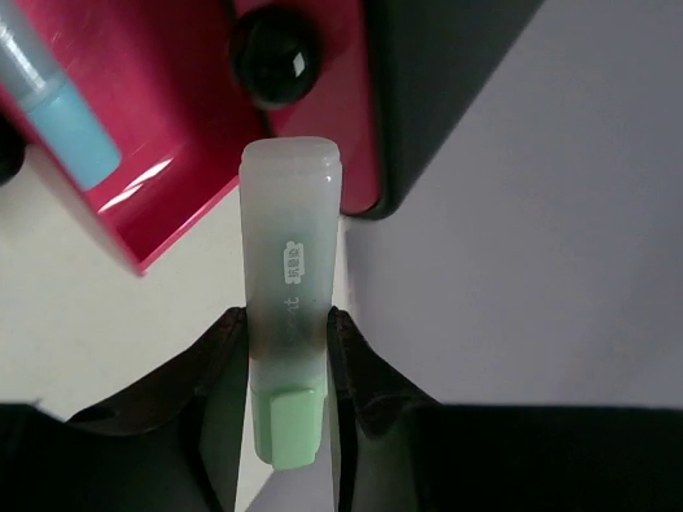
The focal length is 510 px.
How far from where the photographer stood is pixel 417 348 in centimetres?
78.8

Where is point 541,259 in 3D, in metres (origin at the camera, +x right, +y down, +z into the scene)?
(0.198, 0.004, 0.520)

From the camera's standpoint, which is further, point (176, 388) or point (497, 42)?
point (497, 42)

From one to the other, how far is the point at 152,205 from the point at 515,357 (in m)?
0.546

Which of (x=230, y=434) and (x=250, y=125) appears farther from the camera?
(x=250, y=125)

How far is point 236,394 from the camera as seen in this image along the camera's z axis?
0.115 m

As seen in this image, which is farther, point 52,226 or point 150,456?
point 52,226

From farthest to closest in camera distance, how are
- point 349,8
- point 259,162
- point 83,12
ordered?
point 83,12 → point 349,8 → point 259,162

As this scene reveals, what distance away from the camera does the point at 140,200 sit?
0.233 metres

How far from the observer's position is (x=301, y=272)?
134 millimetres

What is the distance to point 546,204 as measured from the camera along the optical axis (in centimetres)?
47.1

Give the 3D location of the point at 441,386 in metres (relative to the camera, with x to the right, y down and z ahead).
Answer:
(0.160, 0.212, 0.831)

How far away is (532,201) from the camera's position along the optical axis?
478 mm

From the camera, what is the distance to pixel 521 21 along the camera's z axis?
0.251 meters

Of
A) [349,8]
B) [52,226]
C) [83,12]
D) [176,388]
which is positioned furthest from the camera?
[52,226]

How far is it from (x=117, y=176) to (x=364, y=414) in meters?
0.196

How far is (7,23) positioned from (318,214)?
0.391ft

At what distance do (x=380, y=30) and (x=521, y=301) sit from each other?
485 millimetres

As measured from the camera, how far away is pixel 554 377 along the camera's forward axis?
2.100ft

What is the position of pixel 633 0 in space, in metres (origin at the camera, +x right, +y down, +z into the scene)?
(0.182, -0.160, 0.331)

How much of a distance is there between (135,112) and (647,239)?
1.347ft

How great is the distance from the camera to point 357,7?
0.143 meters

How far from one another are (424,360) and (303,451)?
0.661m
